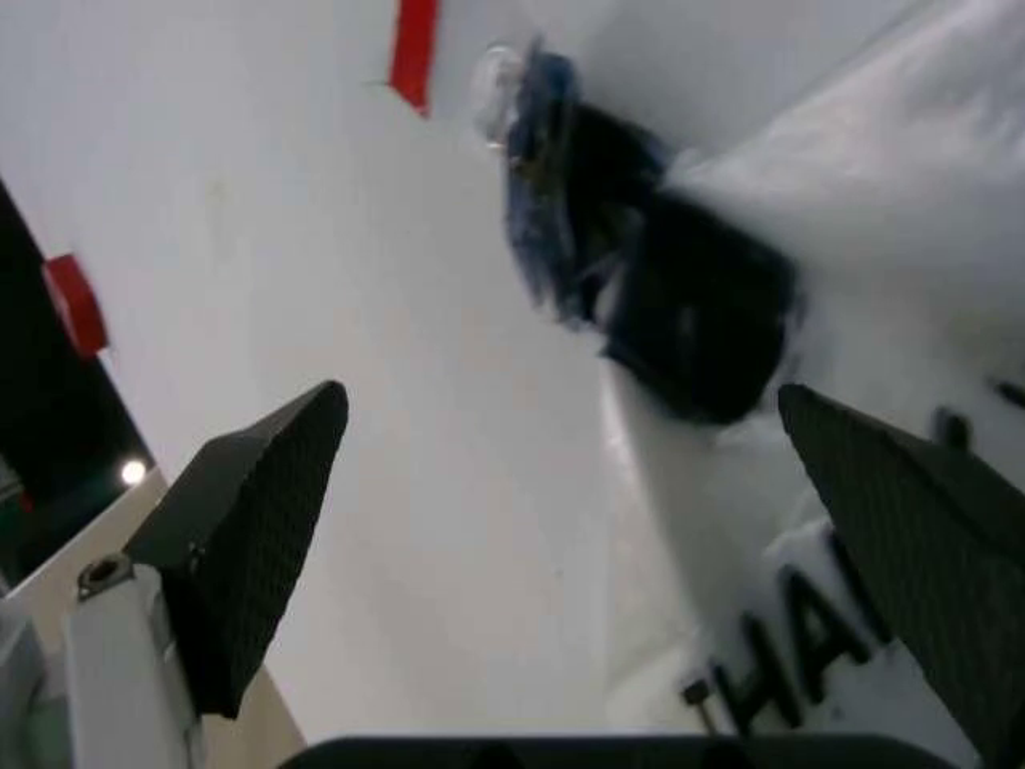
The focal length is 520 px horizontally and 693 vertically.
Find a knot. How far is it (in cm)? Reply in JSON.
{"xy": [689, 306], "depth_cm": 14.3}
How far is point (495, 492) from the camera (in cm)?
25.5
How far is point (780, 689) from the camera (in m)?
0.151
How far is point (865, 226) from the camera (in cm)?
11.6
